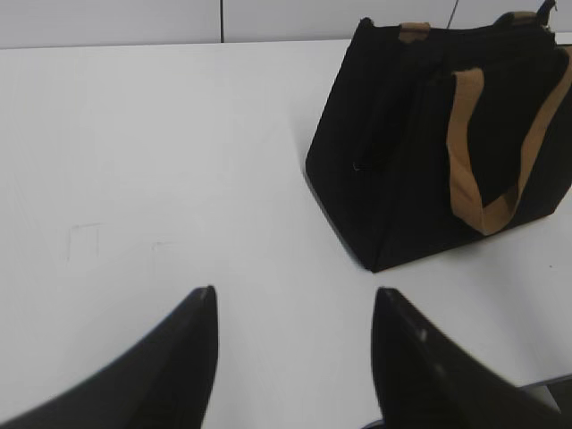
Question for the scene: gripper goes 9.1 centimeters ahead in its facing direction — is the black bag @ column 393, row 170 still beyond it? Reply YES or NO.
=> YES.
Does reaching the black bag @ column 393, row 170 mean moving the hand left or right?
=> Confirmed: right.
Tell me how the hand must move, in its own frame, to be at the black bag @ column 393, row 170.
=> The gripper should go 7.7 centimeters to the right, 2.3 centimeters down and 22.4 centimeters forward.
